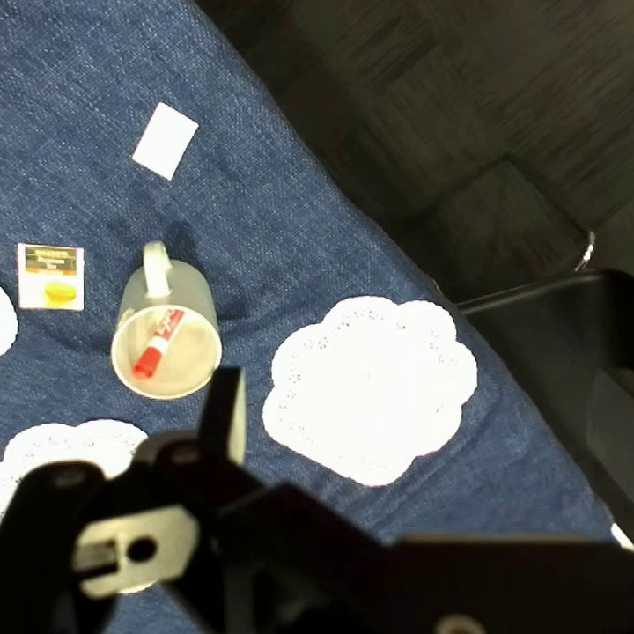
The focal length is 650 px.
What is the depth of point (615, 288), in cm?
114.3
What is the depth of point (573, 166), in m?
1.538
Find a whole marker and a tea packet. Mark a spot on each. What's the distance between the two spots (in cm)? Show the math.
Whole marker: pixel (156, 346), depth ≈ 53.6 cm
Tea packet: pixel (51, 278), depth ≈ 61.3 cm
Gap in the image plane ≈ 13.1 cm
Depth gap = 61.3 - 53.6 = 7.7 cm
Straight-line distance = √(gap in the image plane² + depth gap²) = √(13.1² + 7.7²) = 15.2 cm
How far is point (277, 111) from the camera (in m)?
0.593
